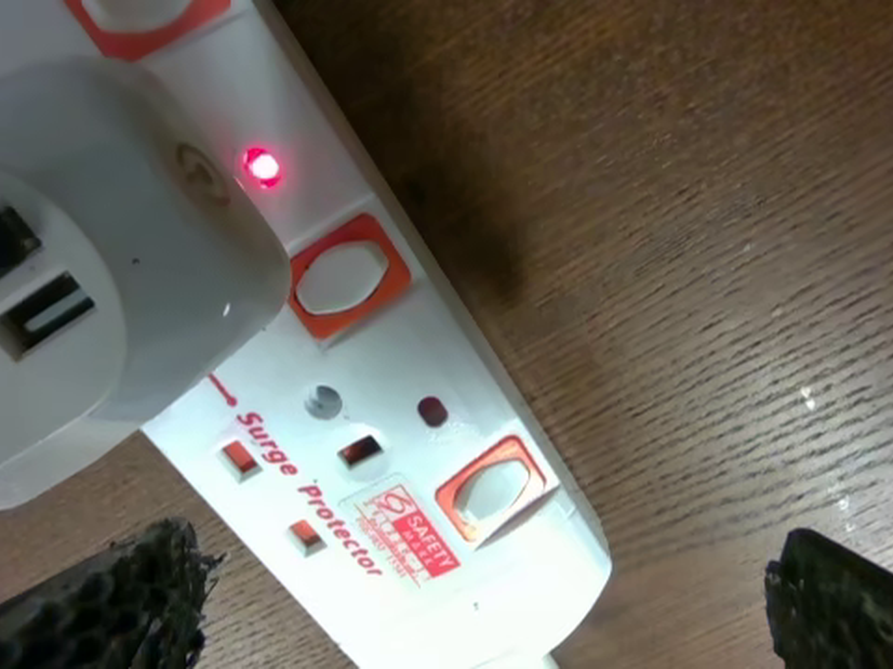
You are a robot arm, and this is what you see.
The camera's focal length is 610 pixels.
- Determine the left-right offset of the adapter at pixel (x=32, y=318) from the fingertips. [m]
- 0.058 metres to the left, approximately.
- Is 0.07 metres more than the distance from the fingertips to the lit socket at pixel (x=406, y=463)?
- yes
